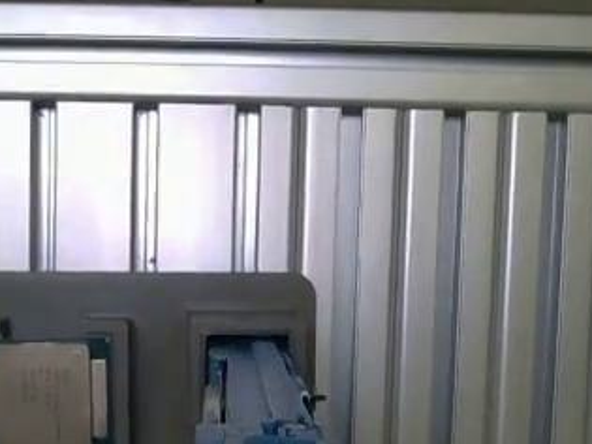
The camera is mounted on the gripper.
Q1. Estimate the real-world distance between pixel (346,328) and pixel (540,313). Report lengths in mm. Leave out the unit.
A1. 78

Q2. Compute the depth of pixel (215,140) in camera coordinates. Report lengths in mm. Leave out the unit.
A2. 290

Q3. Is the gap between the camera and pixel (346,328) smaller than 600 millimetres? Answer yes or no.
A3. Yes.

Q4. Please compute the straight-line distance between pixel (215,140) and pixel (138,91). Report lengths in mm. Leave out the unit.
A4. 35

Q5. Compute the depth of pixel (585,119) in camera coordinates. Report lengths in mm. Leave out the unit.
A5. 311

